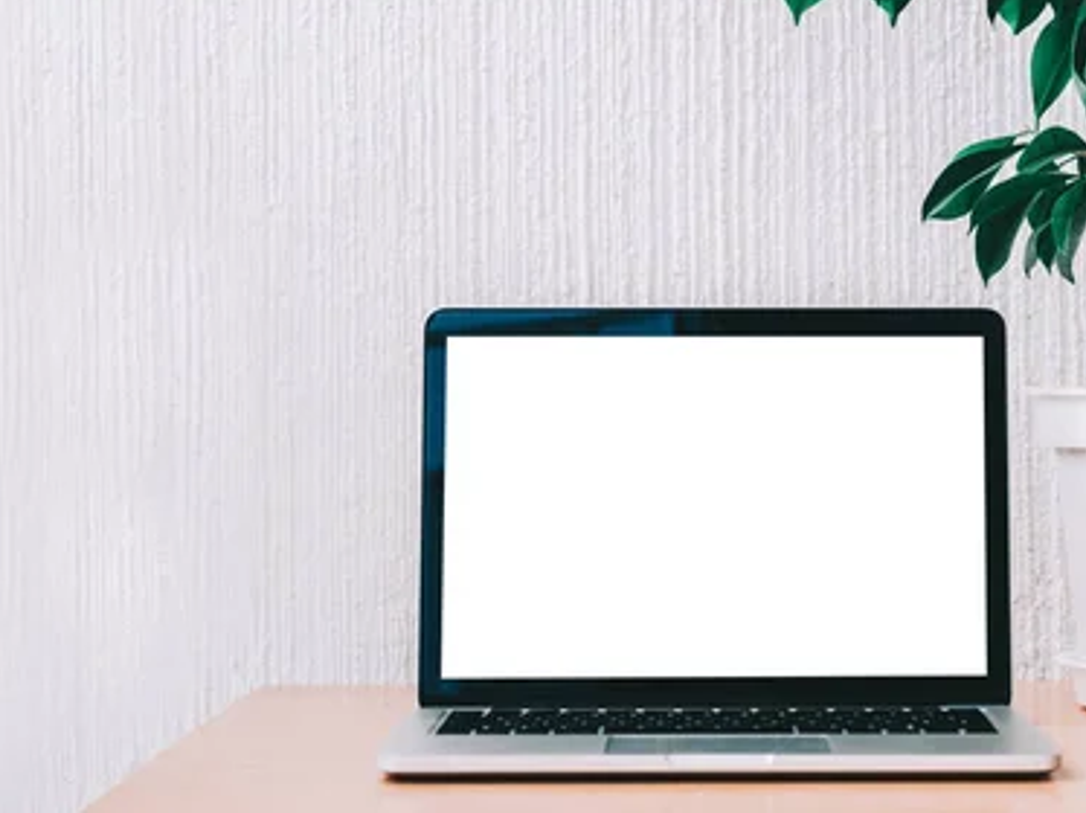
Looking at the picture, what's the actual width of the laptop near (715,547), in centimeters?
About 31.2 cm.
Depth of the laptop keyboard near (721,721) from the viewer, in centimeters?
Approximately 147.6 cm.
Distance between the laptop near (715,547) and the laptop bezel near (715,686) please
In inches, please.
I'd say 3.0 in.
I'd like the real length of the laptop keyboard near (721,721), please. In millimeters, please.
around 284 mm
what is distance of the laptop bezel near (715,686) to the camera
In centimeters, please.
It's 151.6 cm away.
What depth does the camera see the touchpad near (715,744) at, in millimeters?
Close to 1416 mm.
